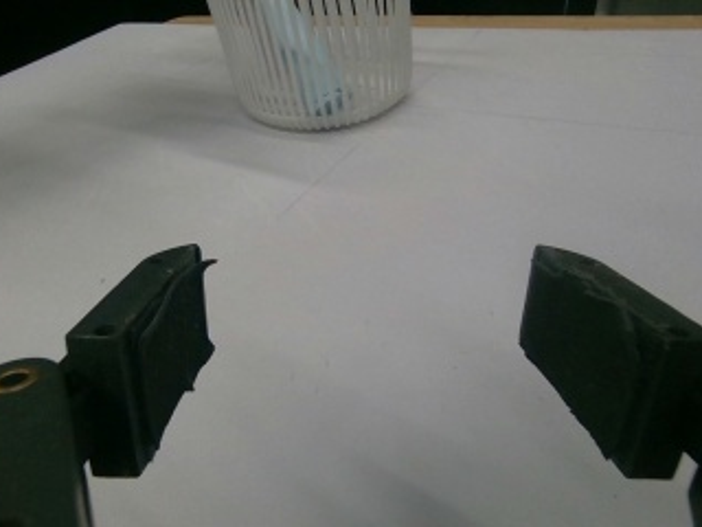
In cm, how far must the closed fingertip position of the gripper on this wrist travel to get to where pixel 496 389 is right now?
7.0

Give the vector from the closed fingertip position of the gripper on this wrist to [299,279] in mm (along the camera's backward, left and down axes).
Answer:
(-90, 25, 1)

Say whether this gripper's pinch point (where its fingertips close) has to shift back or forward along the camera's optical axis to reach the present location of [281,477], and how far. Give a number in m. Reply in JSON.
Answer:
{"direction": "forward", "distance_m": 0.028}

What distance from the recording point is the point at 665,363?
0.233 feet

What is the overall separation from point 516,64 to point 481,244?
201 mm

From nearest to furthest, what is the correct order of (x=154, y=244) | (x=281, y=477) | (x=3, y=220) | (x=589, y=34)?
(x=281, y=477)
(x=154, y=244)
(x=3, y=220)
(x=589, y=34)

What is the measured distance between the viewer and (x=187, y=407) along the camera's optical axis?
16.2 centimetres

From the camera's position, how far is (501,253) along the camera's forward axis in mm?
200

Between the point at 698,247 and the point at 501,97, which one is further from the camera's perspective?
the point at 501,97

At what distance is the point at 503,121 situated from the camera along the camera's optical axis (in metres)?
0.283

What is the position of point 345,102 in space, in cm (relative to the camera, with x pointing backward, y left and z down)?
(-29.3, 0.4, -9.9)

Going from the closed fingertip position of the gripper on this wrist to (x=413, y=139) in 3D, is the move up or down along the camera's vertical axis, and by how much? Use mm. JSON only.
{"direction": "up", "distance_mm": 79}

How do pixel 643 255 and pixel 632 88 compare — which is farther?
pixel 632 88

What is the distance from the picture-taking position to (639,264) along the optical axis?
0.186 metres

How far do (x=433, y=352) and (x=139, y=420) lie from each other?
116mm

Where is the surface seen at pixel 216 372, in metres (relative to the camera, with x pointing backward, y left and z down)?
(-0.172, 0.050, 0.040)

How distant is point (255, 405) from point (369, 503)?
50mm

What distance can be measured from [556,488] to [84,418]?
0.120m

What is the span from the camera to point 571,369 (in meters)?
0.091

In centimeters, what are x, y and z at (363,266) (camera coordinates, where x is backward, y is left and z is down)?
(-20.5, -0.5, 0.1)

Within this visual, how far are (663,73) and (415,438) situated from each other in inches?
11.43

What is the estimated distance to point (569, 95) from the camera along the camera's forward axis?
29.9 cm

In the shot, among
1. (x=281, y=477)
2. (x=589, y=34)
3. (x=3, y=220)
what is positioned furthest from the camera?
(x=589, y=34)

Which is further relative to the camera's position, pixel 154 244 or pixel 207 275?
pixel 154 244

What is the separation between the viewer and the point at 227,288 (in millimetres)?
205

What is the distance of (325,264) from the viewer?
209 millimetres
